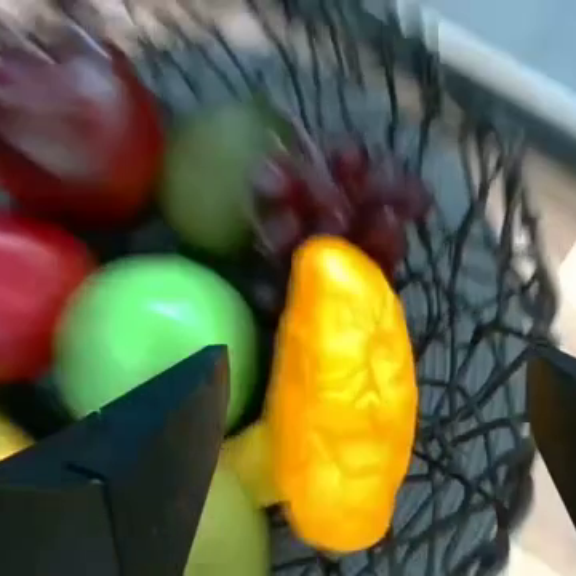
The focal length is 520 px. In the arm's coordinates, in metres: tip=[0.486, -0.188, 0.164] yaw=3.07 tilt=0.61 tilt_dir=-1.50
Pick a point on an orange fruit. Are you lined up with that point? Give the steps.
Orange fruit: at (341, 384)
Spot straight below the gripper: (393, 393)
Gap right in the picture ~ -0.018 m
Gap up in the picture ~ 0.003 m
Picture right, in the arm's axes = (cos(yaw), sin(yaw)) = (cos(3.07), sin(3.07)) = (-0.997, 0.072)
Picture up, in the arm's axes = (-sin(yaw), cos(yaw)) = (-0.072, -0.997)
Move = gap right * picture right + gap up * picture up = -0.018 * (-0.997, 0.072) + 0.003 * (-0.072, -0.997) = (0.018, -0.004) m
New position = tip + move = (0.486, -0.188) + (0.018, -0.004) = (0.504, -0.192) m
Distance to move = sqrt(0.018**2 + (-0.004)**2) = 0.018 m
Lined up (within 0.02 m)? 0.018 < 0.02, so yes
